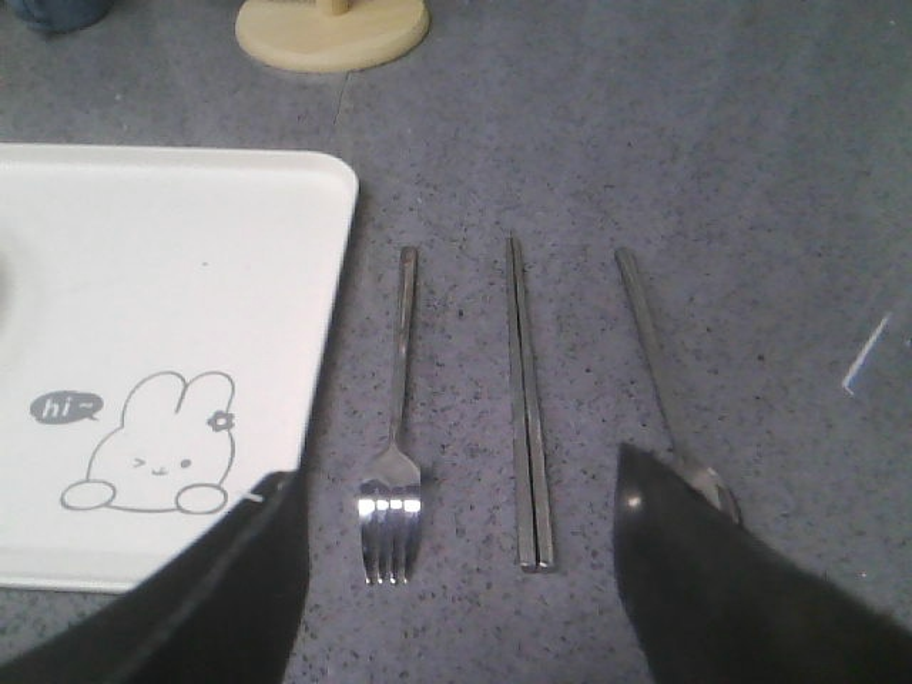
Input: How far sideways must you move the gripper to be aligned with the white plate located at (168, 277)? Tell me briefly.
Output: Maybe 0.154 m to the left.
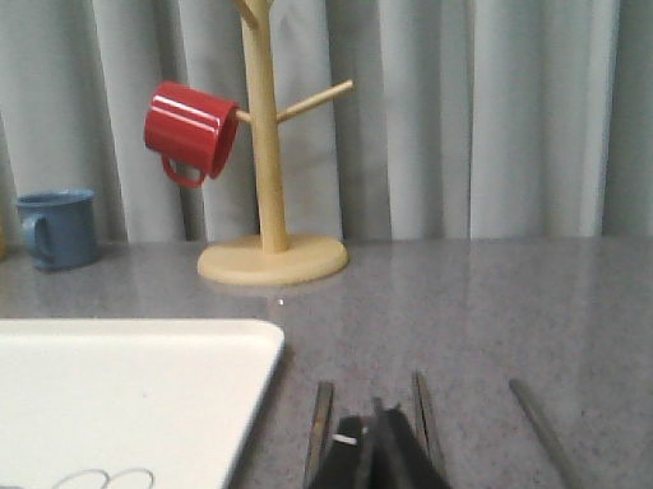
Input: How far sideways must you move the gripper to be aligned with the white plate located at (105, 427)? Tell me briefly.
Output: Maybe 0.146 m to the left.
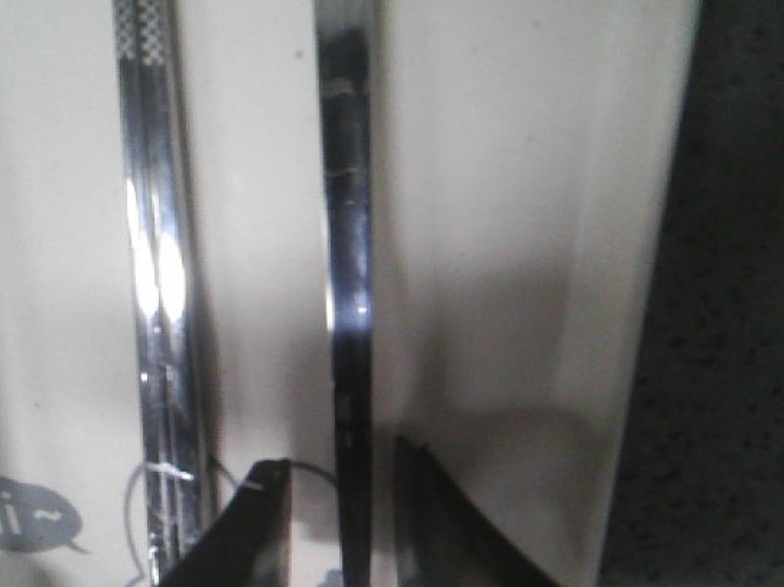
Input: How far sideways must you move the gripper to be aligned with the slim silver utensil handle located at (145, 31)? Tell me briefly.
Output: Maybe 0.033 m to the left.
